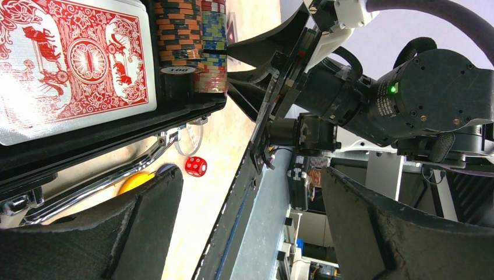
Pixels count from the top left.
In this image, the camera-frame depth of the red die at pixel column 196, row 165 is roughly 27.2 cm.
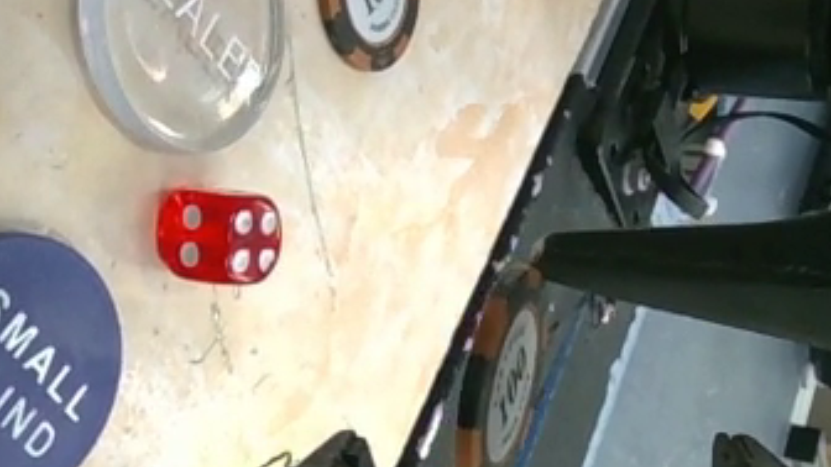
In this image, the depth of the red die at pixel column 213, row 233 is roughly 20.4 cm.
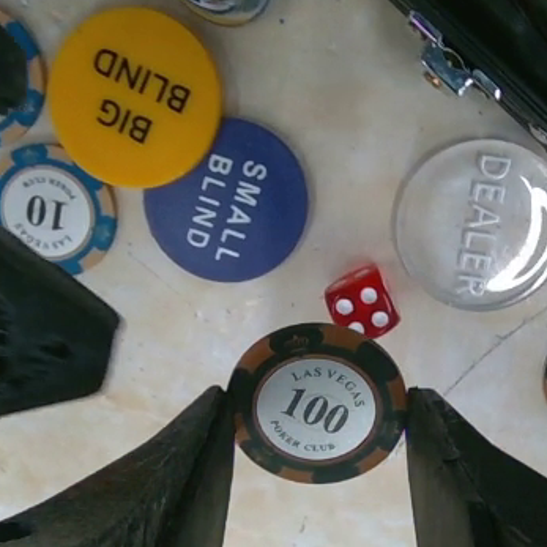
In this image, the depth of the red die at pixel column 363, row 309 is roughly 19.3 cm.
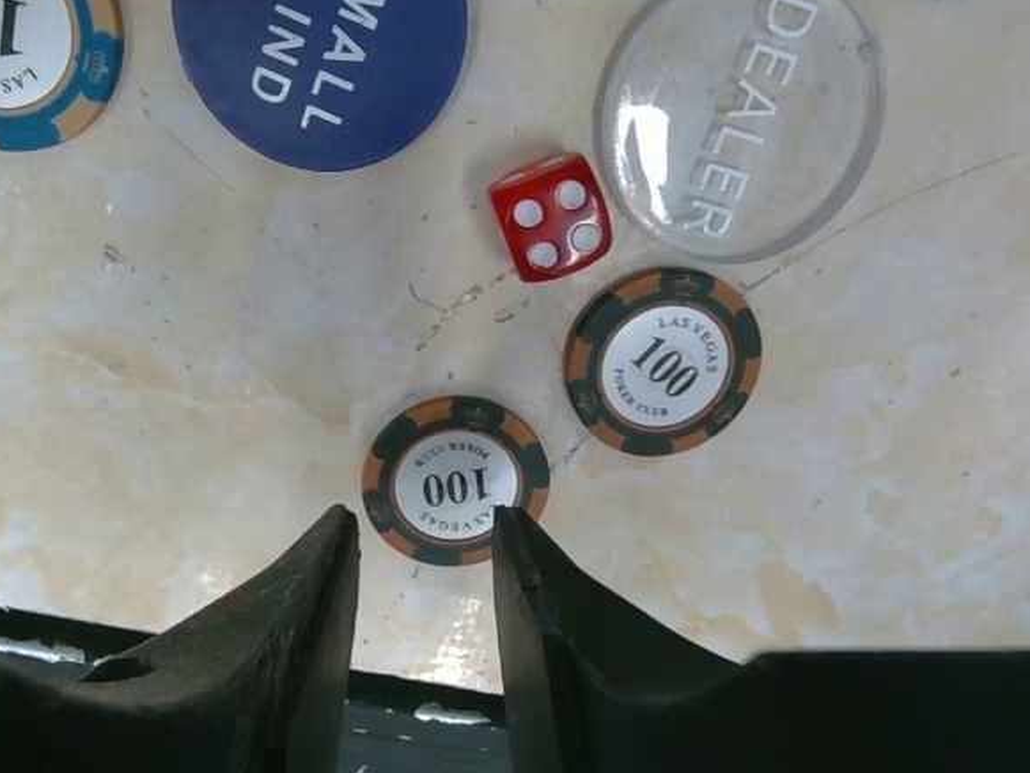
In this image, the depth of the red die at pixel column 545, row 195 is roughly 12.5 cm.
